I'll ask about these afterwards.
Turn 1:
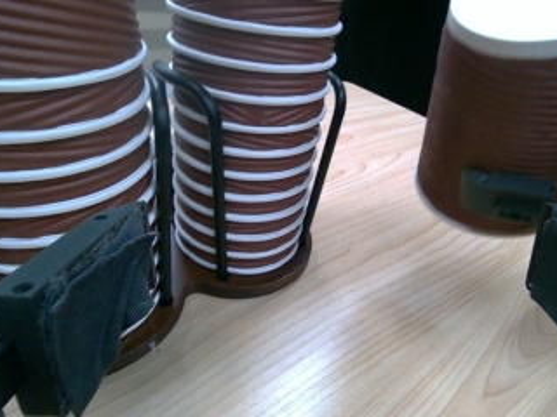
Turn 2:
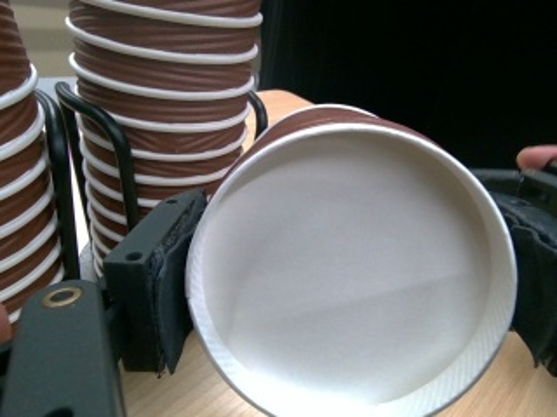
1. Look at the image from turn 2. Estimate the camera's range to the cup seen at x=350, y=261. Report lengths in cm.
I'd say 8.3 centimetres.
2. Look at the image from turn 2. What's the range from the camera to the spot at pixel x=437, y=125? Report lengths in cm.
Roughly 116.7 centimetres.
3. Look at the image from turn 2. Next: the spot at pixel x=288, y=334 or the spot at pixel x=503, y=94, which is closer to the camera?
It looks like the spot at pixel x=288, y=334 is nearer.
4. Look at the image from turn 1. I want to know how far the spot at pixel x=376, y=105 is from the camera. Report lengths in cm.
I'd say 59.3 centimetres.
